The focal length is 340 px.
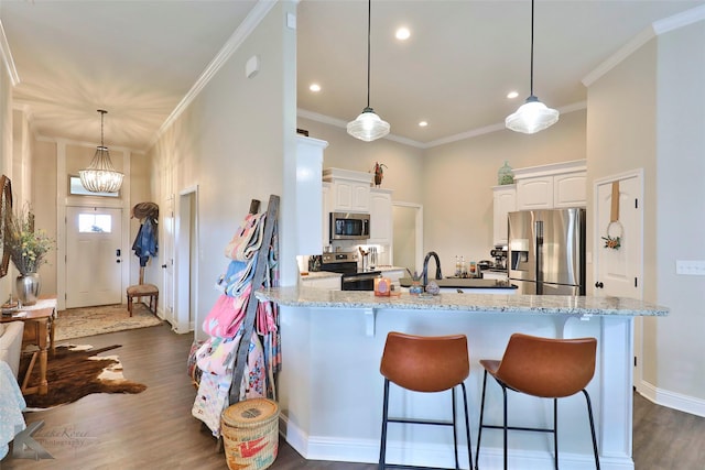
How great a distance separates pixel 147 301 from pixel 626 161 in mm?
7899

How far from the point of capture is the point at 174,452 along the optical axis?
2262 mm

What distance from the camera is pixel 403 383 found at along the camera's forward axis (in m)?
1.74

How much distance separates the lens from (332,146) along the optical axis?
5387mm

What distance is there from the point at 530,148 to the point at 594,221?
6.24ft

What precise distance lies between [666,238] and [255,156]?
3625mm

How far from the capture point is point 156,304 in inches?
239

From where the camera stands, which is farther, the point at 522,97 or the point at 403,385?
the point at 522,97

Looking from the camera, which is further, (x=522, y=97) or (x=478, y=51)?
(x=522, y=97)

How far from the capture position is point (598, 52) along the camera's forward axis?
3422 millimetres

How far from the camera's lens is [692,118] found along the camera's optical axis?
2.88 m

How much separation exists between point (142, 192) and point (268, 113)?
580 centimetres

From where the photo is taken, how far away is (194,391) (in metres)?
3.16

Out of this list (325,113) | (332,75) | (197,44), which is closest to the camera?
(197,44)

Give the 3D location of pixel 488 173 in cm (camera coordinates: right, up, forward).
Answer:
(229, 104, 577)

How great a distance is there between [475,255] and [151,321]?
17.9 ft

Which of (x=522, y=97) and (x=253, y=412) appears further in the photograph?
(x=522, y=97)

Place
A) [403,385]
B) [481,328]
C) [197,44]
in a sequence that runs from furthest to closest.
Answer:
[197,44], [481,328], [403,385]

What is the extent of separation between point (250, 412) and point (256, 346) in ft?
1.38

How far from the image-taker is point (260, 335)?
2.48 meters

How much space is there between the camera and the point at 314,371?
2.21 m

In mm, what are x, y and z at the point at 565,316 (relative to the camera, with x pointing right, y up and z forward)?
(1229, -470, 1975)

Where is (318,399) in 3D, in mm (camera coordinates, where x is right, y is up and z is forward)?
(-216, -1057, 2207)
